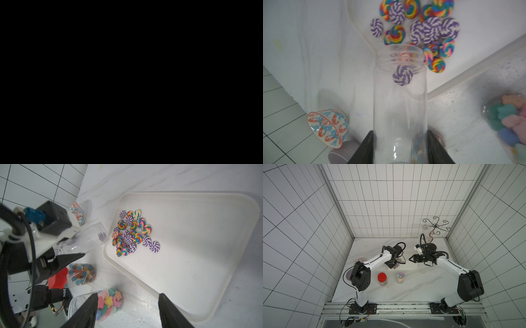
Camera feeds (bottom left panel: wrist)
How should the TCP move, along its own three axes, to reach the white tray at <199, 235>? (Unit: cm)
right: 13.9 cm / up: 2.5 cm / forward: 10.9 cm
